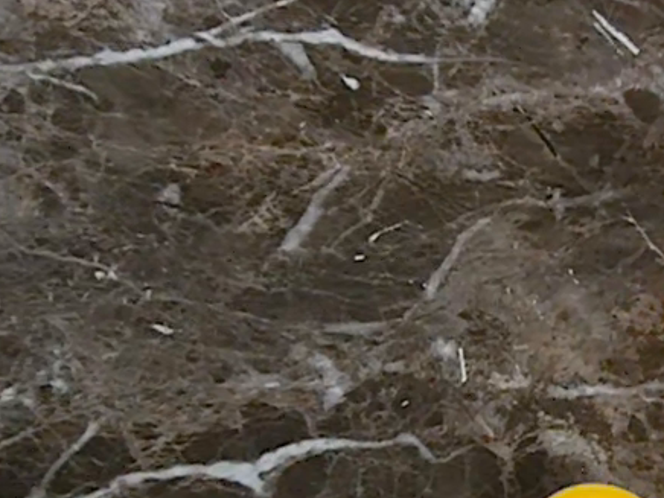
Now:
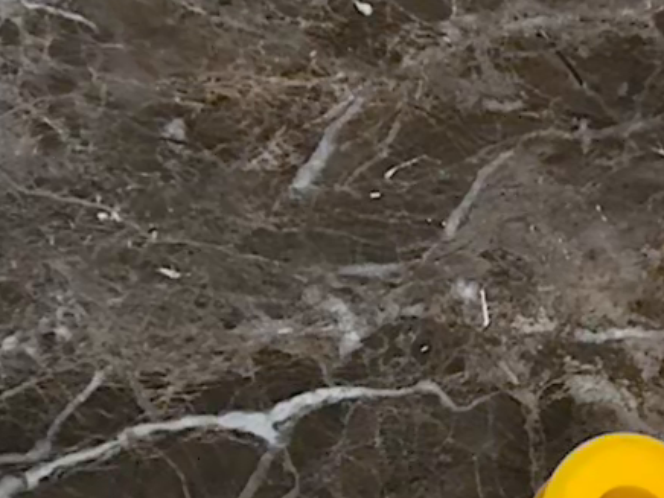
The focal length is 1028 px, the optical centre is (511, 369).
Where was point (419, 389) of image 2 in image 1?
[399, 441]
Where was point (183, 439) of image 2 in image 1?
[172, 487]
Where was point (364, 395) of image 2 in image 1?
[347, 446]
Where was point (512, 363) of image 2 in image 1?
[488, 417]
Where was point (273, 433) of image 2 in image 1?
[259, 482]
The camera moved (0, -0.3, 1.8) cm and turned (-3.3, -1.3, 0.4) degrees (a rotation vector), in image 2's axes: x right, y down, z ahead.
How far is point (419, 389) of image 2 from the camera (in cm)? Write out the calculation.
Match in image 1: (399, 441)
Lens distortion: small
With the camera's turn undone = (399, 441) rotated by (3.3, 1.3, -0.4) degrees = (423, 382)
Shift in y = 382 − 389 = -7 px, too small to triangulate
Depth ≈ 33.5 cm
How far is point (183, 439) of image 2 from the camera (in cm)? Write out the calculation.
Match in image 1: (172, 487)
Lens distortion: small, but non-square pixels can throw off triangulation
Depth ≈ 31.5 cm
